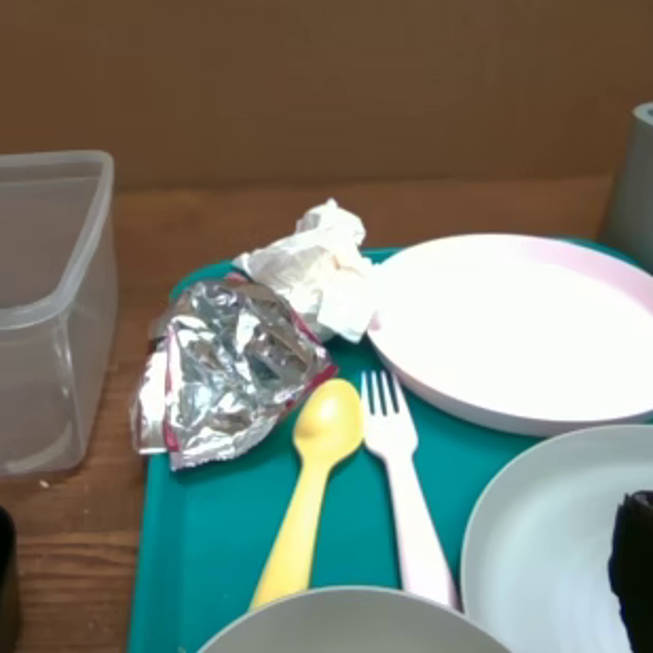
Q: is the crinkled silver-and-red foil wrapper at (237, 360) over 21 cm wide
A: No.
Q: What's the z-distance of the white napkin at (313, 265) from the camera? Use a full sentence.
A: From where the picture was taken, the white napkin at (313, 265) is about 37.8 cm away.
